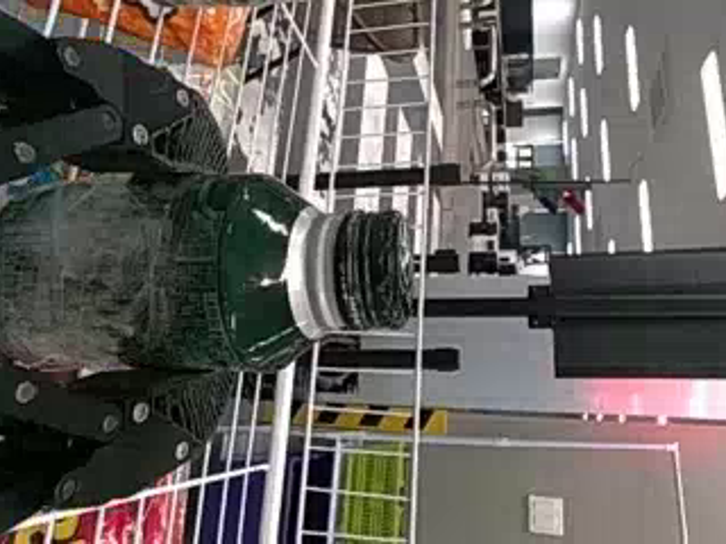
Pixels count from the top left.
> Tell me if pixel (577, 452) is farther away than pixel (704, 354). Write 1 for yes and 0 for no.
1
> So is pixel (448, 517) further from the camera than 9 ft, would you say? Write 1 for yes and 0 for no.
0
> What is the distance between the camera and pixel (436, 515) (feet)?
6.0 ft
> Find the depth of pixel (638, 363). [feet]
3.9 ft
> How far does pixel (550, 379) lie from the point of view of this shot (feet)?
6.1 ft
